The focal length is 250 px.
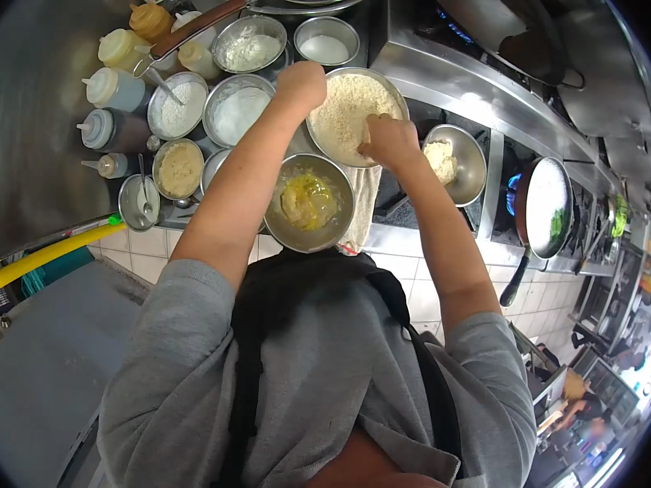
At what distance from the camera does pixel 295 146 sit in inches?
18.18

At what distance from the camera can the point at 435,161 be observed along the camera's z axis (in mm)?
493

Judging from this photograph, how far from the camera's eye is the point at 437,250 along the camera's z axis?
33.1 centimetres

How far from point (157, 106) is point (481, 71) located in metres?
0.64

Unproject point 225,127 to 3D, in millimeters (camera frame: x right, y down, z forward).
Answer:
(-188, -222, 412)

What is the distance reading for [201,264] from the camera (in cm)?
21.1

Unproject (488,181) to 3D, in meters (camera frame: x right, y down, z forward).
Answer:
(0.431, -0.162, 0.541)

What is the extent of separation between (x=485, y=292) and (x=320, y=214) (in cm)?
33.3

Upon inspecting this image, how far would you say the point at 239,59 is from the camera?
1.221 feet

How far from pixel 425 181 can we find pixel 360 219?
213 millimetres

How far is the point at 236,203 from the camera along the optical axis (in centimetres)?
24.9

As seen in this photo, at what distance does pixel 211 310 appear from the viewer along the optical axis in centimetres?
19.4

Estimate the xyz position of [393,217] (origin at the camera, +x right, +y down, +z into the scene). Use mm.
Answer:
(150, -58, 539)

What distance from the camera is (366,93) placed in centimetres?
43.7

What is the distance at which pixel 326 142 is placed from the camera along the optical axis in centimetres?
44.9

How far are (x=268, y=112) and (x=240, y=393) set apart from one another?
0.32 metres

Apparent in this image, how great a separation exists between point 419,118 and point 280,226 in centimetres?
39.0

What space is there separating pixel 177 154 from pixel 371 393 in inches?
20.17
